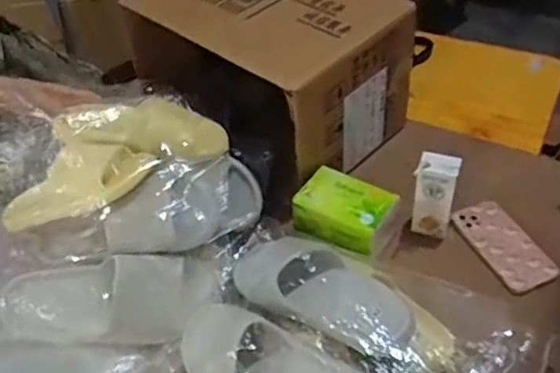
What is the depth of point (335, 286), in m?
0.75
